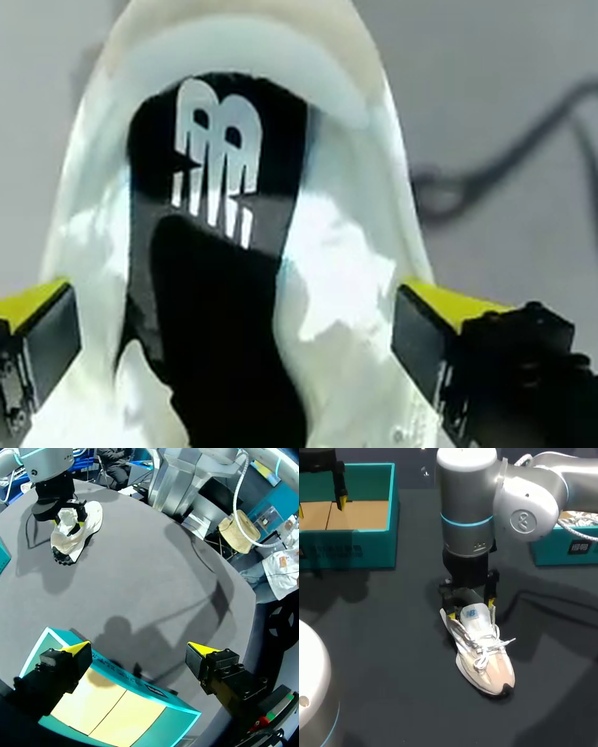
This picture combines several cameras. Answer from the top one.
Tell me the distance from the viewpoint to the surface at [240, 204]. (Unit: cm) around 15.1 centimeters
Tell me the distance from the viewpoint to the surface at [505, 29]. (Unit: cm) around 18.1 centimeters
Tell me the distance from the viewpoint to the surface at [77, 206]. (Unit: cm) around 10.8 centimeters
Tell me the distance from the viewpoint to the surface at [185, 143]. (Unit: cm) around 14.2 centimeters
